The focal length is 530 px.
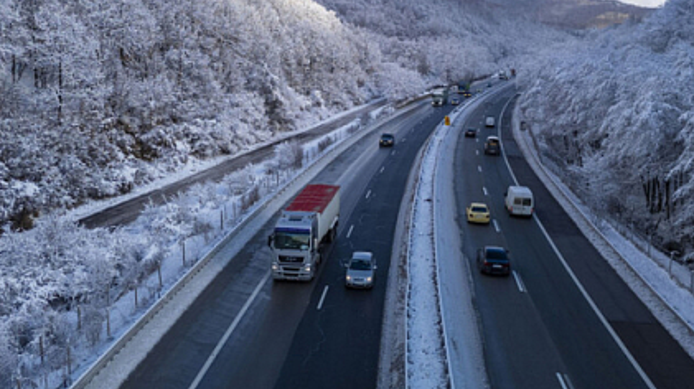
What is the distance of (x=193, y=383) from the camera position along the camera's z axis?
50.1 ft

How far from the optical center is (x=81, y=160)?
41400 millimetres

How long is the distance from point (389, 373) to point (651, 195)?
3077cm

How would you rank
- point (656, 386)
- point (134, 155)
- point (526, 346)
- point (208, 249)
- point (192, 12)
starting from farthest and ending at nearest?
1. point (192, 12)
2. point (134, 155)
3. point (208, 249)
4. point (526, 346)
5. point (656, 386)

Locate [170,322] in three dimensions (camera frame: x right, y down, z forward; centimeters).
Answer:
(-598, 435, 1885)

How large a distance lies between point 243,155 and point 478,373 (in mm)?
44351

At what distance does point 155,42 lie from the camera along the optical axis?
58.0 metres

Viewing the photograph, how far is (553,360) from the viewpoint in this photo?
16213mm

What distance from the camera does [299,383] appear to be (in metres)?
15.4

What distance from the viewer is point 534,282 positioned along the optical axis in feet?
74.2

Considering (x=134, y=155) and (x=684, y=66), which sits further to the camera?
(x=134, y=155)

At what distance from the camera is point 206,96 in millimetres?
60713

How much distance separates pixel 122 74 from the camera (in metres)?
52.0

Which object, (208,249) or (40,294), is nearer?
(40,294)

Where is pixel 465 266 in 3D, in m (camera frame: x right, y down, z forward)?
(5.60, 3.36, 24.67)

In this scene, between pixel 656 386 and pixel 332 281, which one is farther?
pixel 332 281

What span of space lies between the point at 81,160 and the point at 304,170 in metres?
16.5

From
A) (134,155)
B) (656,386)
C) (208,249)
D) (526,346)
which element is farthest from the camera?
(134,155)

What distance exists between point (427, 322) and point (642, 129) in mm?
19745

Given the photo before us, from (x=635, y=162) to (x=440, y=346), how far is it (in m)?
22.9

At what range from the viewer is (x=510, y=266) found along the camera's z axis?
78.0 feet

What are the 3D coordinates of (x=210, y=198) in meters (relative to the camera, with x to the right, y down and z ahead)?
(-9.27, 0.25, 37.12)

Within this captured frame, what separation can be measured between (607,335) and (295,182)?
26482 millimetres
